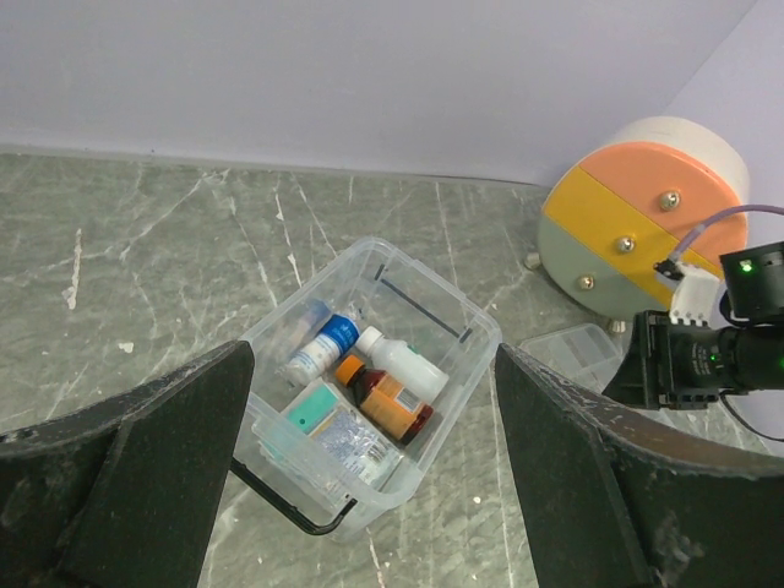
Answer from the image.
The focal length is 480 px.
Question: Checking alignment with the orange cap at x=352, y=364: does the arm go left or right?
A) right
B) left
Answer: B) left

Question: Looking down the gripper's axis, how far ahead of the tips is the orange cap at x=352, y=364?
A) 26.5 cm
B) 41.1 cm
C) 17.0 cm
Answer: C) 17.0 cm

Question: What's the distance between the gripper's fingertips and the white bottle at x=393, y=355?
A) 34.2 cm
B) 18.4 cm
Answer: A) 34.2 cm

